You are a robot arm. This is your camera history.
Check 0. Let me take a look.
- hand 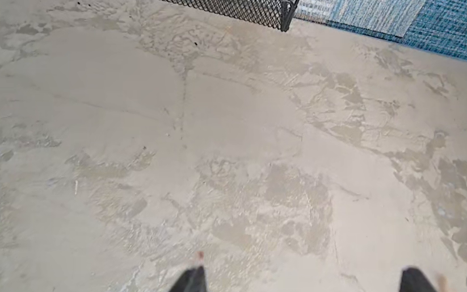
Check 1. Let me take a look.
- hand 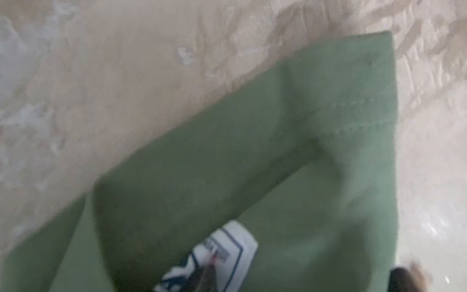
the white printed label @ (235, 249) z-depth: 0.106 m.
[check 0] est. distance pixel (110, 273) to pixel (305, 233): 0.172 m.
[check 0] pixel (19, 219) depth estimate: 0.361 m.
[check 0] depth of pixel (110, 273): 0.353 m.
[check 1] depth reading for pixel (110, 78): 0.106 m.
